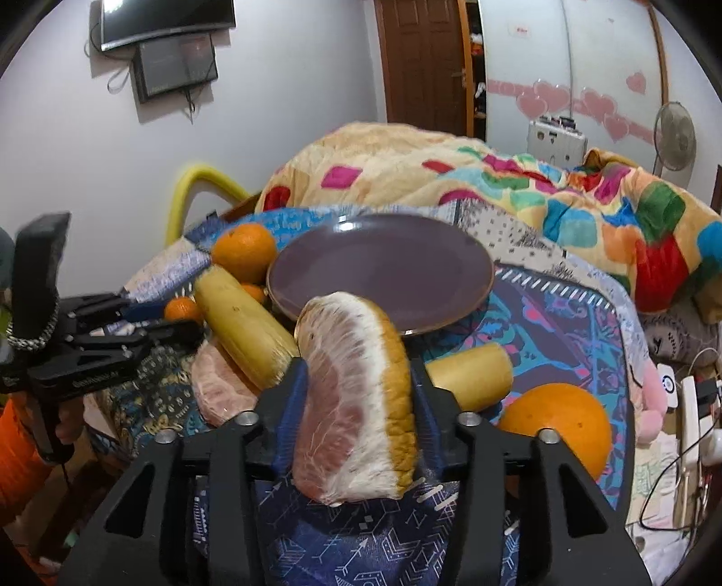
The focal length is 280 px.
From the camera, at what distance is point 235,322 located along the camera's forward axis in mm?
157

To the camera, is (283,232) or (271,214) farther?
(271,214)

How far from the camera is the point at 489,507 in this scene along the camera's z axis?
41mm

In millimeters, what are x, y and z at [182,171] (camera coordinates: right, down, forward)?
(-796, -594, 1026)

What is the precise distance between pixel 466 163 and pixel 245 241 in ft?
2.182

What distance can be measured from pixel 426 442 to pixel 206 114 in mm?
1525

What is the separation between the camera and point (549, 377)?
0.146 meters

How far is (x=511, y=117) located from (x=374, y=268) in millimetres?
1958

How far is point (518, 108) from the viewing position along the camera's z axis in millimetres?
1299

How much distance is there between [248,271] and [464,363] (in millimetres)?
194

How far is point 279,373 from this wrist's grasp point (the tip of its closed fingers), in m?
0.041

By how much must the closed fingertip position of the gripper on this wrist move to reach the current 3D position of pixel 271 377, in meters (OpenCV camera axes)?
(-0.044, 0.005, 0.011)

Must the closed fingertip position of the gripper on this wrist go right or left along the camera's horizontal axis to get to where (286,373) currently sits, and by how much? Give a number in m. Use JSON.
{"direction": "left", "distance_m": 0.026}

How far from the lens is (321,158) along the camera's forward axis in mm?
696

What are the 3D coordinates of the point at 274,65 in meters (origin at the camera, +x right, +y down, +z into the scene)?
(-0.476, -1.420, 1.195)

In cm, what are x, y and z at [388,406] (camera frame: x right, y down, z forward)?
(1.2, 3.5, 8.6)

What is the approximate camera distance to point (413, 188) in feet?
1.724

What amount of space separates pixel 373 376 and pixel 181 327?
165 millimetres

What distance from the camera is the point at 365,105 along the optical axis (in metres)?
2.141

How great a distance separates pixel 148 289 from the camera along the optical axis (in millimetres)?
282

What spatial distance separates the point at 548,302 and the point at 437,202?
0.970ft

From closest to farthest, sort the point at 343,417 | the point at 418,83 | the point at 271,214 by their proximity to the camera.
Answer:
the point at 343,417
the point at 271,214
the point at 418,83

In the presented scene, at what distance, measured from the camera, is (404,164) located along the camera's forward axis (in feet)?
1.884

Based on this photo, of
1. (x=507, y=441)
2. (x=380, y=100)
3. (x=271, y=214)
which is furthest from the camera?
(x=380, y=100)

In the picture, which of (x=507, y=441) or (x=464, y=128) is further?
(x=464, y=128)

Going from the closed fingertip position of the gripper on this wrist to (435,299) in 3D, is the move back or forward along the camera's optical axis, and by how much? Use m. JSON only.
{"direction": "forward", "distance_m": 0.076}

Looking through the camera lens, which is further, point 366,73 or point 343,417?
point 366,73
